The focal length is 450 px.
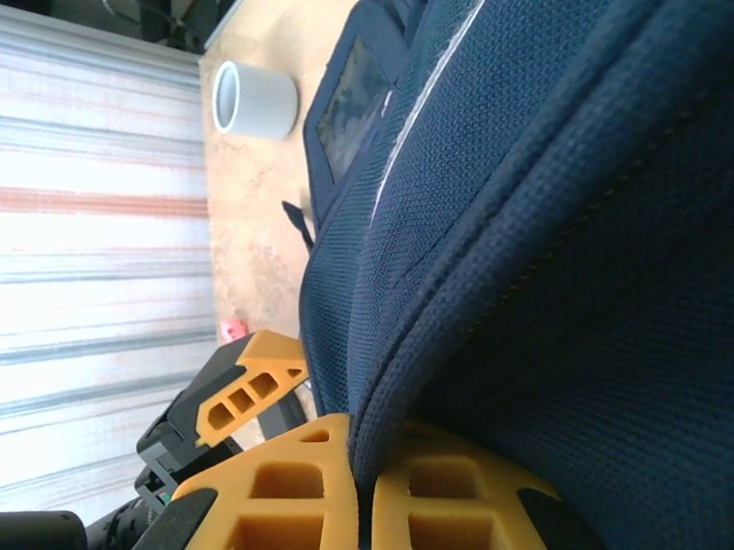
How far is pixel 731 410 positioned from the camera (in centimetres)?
5.1

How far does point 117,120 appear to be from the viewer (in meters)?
0.720

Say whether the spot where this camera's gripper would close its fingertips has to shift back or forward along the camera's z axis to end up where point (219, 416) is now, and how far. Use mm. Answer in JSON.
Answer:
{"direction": "forward", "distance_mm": 109}

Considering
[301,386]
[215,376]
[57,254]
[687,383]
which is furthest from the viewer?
[57,254]

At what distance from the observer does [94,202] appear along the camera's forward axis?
0.699m

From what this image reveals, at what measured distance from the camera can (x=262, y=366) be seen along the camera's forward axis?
0.202 metres

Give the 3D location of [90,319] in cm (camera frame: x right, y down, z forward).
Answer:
(-42.2, 7.2, 68.9)

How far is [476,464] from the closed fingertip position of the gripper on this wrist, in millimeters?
30

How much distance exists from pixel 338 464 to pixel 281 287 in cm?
49.7

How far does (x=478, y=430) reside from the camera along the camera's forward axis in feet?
0.248

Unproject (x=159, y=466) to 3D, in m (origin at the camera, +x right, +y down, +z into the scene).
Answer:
(-0.090, 0.086, 0.198)

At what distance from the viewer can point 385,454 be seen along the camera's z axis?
0.066 m

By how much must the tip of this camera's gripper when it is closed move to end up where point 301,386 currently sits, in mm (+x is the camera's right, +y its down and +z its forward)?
(-74, 99, 431)

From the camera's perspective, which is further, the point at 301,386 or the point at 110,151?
the point at 110,151

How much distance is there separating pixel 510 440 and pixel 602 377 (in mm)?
19

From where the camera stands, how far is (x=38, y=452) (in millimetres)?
643

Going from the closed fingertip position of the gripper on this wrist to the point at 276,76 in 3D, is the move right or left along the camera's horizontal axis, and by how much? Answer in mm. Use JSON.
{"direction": "left", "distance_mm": 96}

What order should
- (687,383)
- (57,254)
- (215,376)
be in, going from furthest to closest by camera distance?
(57,254), (215,376), (687,383)

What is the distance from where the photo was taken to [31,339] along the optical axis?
643mm

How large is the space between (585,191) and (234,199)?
0.660 meters

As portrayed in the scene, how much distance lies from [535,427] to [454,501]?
0.018 m

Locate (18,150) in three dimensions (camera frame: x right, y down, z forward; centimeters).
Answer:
(-49.6, -17.5, 64.2)

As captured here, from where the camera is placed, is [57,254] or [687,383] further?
[57,254]

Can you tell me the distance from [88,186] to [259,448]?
2.497 ft

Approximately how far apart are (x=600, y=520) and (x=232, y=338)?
0.614 metres

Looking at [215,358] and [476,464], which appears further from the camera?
[215,358]

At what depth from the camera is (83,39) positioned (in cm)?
68.5
